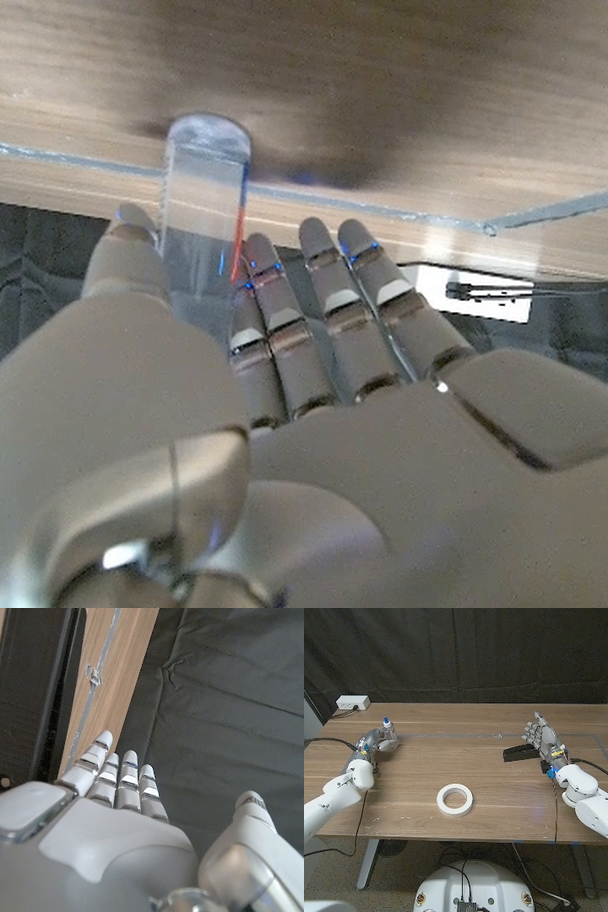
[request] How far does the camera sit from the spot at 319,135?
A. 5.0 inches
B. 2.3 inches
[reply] A.
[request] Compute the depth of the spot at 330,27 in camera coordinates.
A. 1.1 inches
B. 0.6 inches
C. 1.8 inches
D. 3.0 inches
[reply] D.
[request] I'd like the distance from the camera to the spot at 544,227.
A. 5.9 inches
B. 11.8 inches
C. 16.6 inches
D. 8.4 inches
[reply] D.
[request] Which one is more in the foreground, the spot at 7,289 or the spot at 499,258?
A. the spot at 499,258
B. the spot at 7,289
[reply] A.
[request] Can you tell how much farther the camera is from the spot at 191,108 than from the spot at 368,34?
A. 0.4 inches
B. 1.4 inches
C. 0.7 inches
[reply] B.
